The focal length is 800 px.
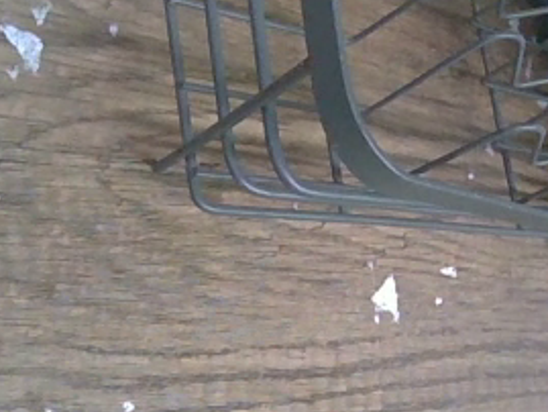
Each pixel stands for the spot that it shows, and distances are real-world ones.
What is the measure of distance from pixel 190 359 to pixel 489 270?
0.167 m

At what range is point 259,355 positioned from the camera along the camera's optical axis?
0.279 m

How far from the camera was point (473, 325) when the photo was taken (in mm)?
350

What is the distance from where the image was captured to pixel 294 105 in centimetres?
31.7

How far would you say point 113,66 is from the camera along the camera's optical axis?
276 millimetres

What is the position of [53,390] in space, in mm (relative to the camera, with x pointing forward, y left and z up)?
(233, 64, -54)

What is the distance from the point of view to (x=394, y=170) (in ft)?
0.571

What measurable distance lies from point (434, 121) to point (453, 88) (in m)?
0.026

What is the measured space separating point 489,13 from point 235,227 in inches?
8.37

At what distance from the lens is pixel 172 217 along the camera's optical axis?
0.273 metres

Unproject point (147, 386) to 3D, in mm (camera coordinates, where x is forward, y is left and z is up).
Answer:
(251, 40, -57)

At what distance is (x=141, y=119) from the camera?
277 millimetres

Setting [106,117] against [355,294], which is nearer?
[106,117]

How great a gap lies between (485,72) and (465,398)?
168mm

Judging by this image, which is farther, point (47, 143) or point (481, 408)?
point (481, 408)

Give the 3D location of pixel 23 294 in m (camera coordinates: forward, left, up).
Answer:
(0.236, 0.072, -0.026)

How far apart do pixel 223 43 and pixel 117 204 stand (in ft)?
0.264

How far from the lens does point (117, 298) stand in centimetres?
25.3

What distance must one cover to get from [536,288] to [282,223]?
0.157 metres

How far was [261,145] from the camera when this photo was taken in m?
0.304

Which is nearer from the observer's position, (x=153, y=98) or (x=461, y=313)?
(x=153, y=98)

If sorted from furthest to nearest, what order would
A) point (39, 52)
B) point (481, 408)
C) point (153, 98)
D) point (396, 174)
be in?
1. point (481, 408)
2. point (153, 98)
3. point (39, 52)
4. point (396, 174)

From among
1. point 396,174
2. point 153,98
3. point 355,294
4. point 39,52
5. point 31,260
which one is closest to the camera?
point 396,174
